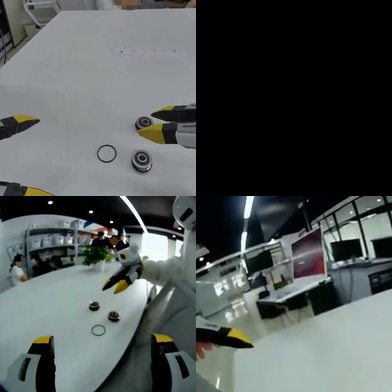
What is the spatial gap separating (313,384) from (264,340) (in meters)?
0.35

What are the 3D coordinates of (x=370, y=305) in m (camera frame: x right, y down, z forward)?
(0.283, 0.034, 0.635)

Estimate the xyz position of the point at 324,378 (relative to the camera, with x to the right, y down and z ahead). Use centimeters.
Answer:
(5.5, 15.7, 30.8)

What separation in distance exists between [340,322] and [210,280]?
196.50 inches

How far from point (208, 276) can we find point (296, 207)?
4.86 meters

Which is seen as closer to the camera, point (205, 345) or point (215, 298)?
point (205, 345)

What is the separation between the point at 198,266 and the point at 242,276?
54.77 inches

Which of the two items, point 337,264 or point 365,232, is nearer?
point 337,264

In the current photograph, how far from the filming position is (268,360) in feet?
1.49

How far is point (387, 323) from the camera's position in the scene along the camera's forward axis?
0.45 meters

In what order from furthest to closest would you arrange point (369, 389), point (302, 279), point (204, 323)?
point (302, 279)
point (204, 323)
point (369, 389)

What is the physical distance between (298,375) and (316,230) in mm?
636

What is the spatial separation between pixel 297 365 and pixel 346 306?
395 millimetres

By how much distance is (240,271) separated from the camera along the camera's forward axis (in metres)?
4.98

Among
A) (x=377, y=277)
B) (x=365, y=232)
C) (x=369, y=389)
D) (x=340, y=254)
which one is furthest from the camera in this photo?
(x=365, y=232)

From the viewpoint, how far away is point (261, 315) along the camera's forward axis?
3.90 m

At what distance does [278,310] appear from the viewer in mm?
4048

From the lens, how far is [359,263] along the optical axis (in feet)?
8.01

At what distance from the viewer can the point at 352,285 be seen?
221.1 centimetres

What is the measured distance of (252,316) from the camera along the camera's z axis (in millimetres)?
4010

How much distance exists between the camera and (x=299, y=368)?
37.0 centimetres

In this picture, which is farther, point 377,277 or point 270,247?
point 270,247

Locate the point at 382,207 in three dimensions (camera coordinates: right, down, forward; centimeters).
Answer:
(161.6, -186.7, 308.7)
